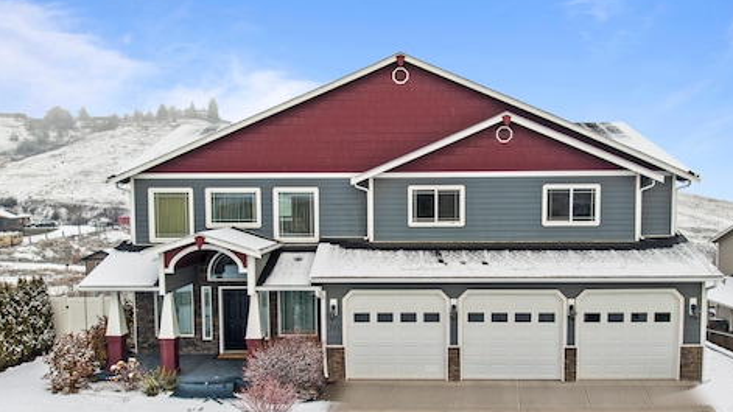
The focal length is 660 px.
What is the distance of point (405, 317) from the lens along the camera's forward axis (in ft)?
51.4

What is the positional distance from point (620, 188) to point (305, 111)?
28.2ft

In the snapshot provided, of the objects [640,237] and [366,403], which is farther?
[640,237]

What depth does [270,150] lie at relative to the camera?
1825 centimetres

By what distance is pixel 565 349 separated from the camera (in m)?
15.3

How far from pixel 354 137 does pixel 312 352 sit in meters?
6.25

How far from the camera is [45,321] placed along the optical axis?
1869cm

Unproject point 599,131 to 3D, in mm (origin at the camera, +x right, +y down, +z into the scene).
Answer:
(7488, -2396, 21052)

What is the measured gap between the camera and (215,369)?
16372mm

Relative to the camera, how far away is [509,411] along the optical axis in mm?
13402

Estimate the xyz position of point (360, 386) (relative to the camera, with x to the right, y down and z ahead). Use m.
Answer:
(-0.14, 4.20, 15.25)

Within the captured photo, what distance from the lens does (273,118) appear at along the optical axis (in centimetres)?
1834

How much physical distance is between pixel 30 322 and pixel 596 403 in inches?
574

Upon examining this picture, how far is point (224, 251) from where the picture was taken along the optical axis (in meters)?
15.8

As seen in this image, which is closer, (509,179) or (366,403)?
(366,403)

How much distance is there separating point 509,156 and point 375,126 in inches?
150

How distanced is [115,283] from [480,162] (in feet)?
31.7

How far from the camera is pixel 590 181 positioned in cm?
1668

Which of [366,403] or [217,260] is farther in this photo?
[217,260]

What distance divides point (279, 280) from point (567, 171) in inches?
306

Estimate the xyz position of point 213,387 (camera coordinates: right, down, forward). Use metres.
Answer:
(-3.43, 4.09, 14.84)
